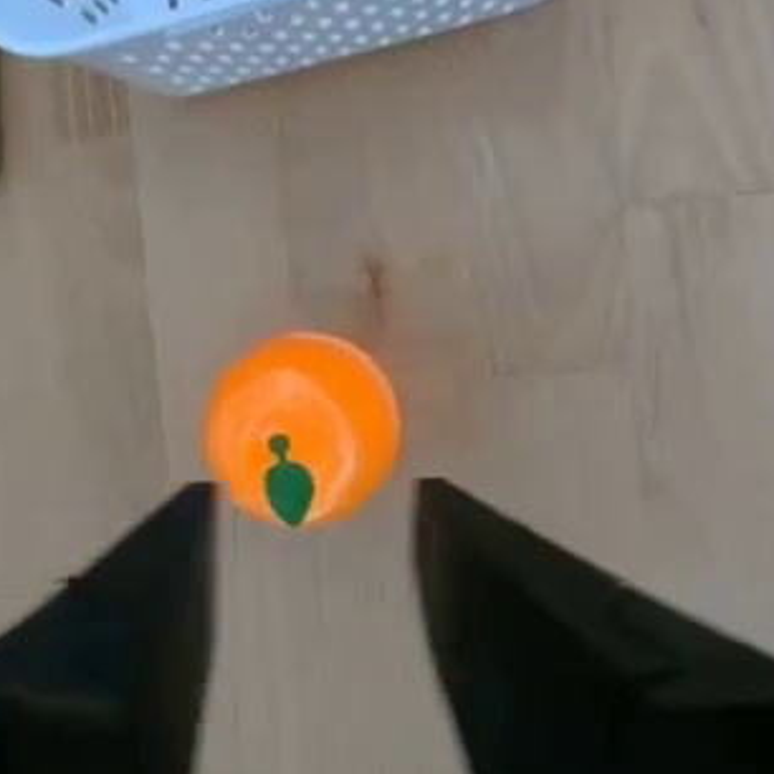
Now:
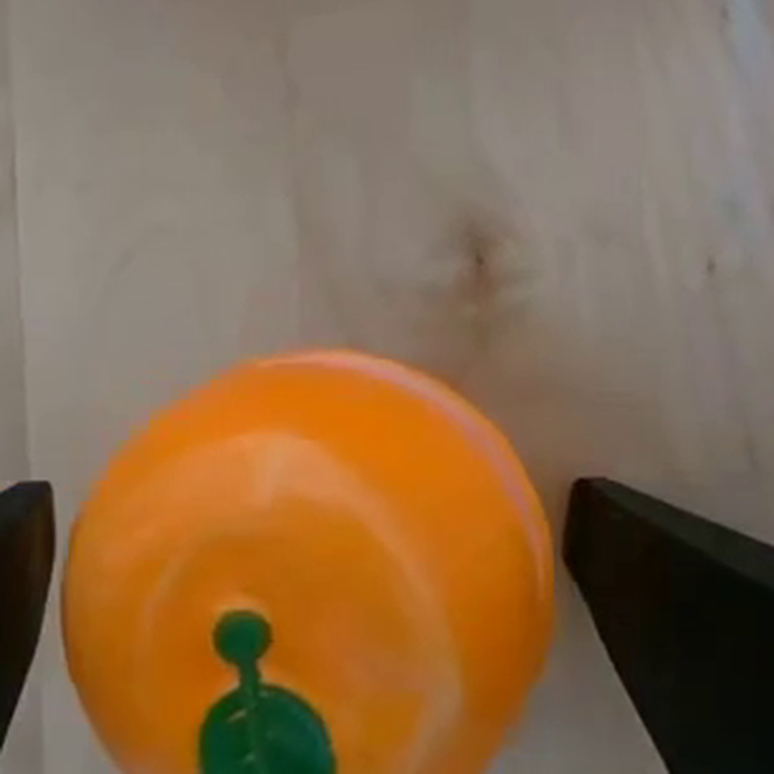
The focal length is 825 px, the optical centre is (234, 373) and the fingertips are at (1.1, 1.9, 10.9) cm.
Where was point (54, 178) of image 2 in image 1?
[164, 239]
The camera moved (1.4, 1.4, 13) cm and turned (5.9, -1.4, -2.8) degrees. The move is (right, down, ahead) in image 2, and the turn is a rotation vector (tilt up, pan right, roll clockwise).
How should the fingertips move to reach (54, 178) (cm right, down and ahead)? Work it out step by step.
Match in image 1: (164, 239)
Lens distortion: small
With the camera's turn undone = (164, 239) rotated by (-5.9, 1.4, 2.8) degrees = (189, 322)
Shift in y = 322 − 178 = 144 px
Pixels from centre = 322 − 373 = -51 px
Depth = (focal length × move down − pixels from centre × move ahead) / shift = (825 × 1.4 − (-51) × 13) / 144 = (1155 − (-663)) / 144 = 1818 / 144 = 12.6 cm
Right of the camera = (x − centre x) × depth / focal length = (54 − 234) × 12.6 / 825 = -2.7 cm
Down from the camera = (y − centre y) × depth / focal length = (178 − 373) × 12.6 / 825 = -3.0 cm
Offset = (right, down, depth) − fingertips = (-2.7, -3.0, 12.6) − (1.1, 1.9, 10.9) = (-3.8, -4.9, 1.7) cm
Between the fingers? no
